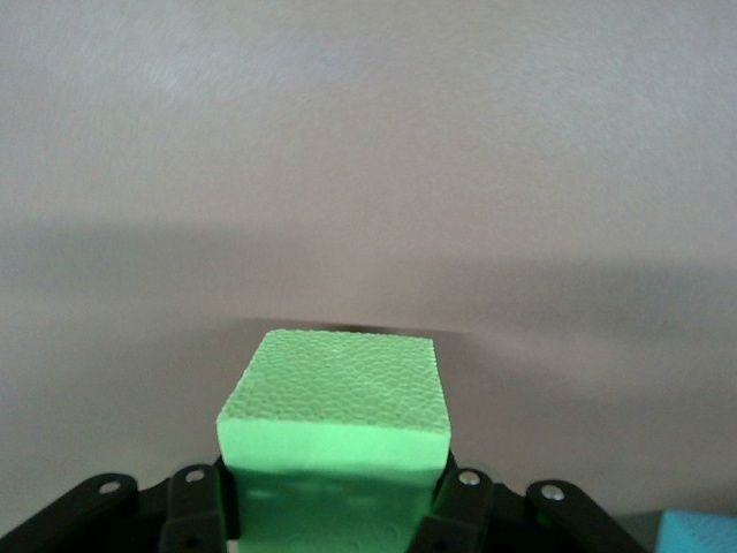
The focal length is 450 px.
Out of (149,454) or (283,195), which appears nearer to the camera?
(283,195)

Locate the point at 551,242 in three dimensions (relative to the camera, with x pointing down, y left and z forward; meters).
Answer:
(-0.016, -0.074, 0.183)

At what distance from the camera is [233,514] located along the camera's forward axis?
4.89 inches

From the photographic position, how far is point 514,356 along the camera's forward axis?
0.652 feet

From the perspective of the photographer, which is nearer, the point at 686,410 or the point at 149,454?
the point at 686,410

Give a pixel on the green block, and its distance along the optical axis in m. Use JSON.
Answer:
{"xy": [334, 419], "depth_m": 0.114}

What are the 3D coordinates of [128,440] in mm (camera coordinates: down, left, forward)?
(79, 120, 219)

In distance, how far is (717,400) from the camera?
7.79 inches

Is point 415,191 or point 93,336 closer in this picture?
point 415,191

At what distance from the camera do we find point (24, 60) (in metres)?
0.174

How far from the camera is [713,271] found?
183 millimetres

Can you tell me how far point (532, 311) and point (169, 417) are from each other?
0.176 m

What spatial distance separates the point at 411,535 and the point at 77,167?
7.43 inches

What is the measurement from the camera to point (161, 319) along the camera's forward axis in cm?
20.0

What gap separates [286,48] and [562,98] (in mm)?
107

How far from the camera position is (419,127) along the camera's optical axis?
0.175m

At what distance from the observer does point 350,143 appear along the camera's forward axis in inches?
7.05

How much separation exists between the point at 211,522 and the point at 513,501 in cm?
7.2
